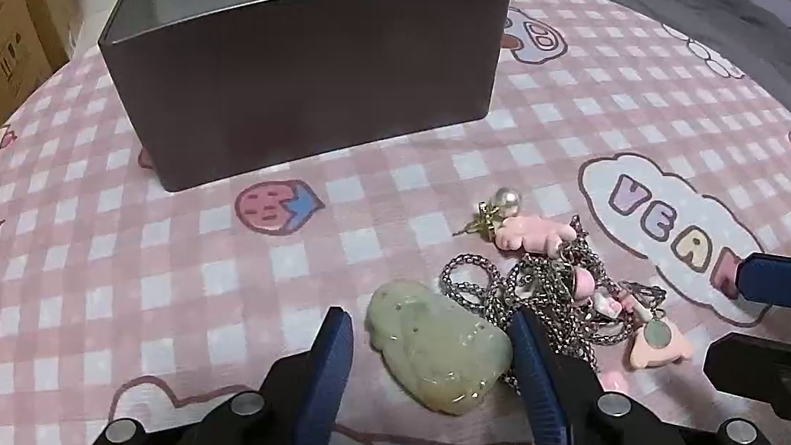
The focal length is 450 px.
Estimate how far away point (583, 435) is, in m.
0.07
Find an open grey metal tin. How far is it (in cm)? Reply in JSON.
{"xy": [315, 77], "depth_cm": 14.0}
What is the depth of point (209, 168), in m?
0.15
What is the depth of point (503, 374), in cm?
11.6
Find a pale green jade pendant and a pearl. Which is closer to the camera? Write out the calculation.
Pale green jade pendant: at (440, 354), depth ≈ 11.3 cm
Pearl: at (510, 199), depth ≈ 15.0 cm
Compare the depths: 11.3 < 15.0
Closer: pale green jade pendant
